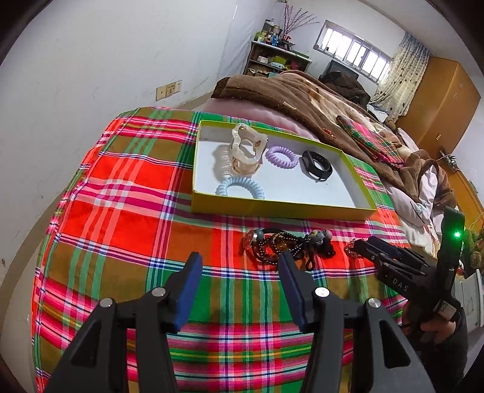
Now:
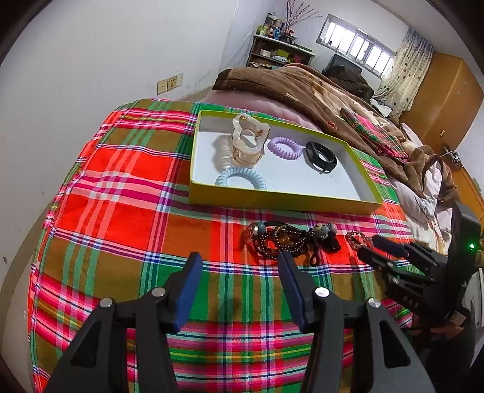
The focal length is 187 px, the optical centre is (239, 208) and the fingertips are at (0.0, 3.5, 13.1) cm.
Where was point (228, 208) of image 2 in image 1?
[228, 216]
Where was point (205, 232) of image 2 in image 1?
[206, 239]
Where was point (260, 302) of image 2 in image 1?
[259, 304]
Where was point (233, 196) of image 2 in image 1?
[232, 205]
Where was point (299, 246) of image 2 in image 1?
[295, 251]
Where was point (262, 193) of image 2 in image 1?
[260, 202]
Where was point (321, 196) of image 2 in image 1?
[317, 204]
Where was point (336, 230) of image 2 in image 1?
[331, 236]
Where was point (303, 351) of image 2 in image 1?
[301, 350]
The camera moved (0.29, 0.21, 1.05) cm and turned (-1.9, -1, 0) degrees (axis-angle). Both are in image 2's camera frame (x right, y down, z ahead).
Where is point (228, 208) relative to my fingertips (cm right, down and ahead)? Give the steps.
Match in image 1: (228, 216)
Lens distortion: small
Corrected for the turn = (228, 216) rotated by (1.9, 1, 0) degrees = (231, 210)
Parallax in x = 231 − 228 = 3 px, too small to triangulate
Depth by eye ≈ 19.4 cm
Right of the camera = (x − centre x) × depth ÷ focal length = (228 − 239) × 19.4 ÷ 187 = -1.1 cm
Down from the camera = (y − centre y) × depth ÷ focal length = (208 − 208) × 19.4 ÷ 187 = 0.0 cm
From the fingertips = (right, down, depth) − fingertips = (-1.1, 0.0, 19.4) − (0.0, 3.5, 13.1) = (-1.1, -3.5, 6.3) cm
Would closing now pinch that exact spot? no
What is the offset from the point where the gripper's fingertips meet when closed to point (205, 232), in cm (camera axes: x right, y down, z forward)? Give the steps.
Match in image 1: (206, 239)
Lens distortion: small
Corrected for the turn = (206, 239) rotated by (1.9, 1, 0) degrees = (210, 233)
Parallax in x = 210 − 205 = 5 px, too small to triangulate
Depth by eye ≈ 17.1 cm
Right of the camera = (x − centre x) × depth ÷ focal length = (205 − 239) × 17.1 ÷ 187 = -3.1 cm
Down from the camera = (y − centre y) × depth ÷ focal length = (232 − 208) × 17.1 ÷ 187 = 2.2 cm
From the fingertips = (right, down, depth) − fingertips = (-3.1, 2.2, 17.1) − (0.0, 3.5, 13.1) = (-3.1, -1.3, 4.0) cm
Would closing now pinch that exact spot? no
